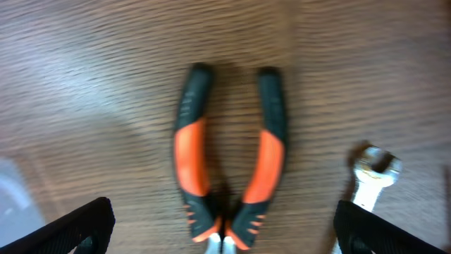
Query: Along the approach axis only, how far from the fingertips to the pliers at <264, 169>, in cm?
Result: In the gripper's forward direction, the gap from the tips to the pliers at <264, 169> measures 1.5 cm.
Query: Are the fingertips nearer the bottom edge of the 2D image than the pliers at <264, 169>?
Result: Yes.
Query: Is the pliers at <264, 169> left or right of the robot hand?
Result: Measured against the claw, the pliers at <264, 169> lies right.
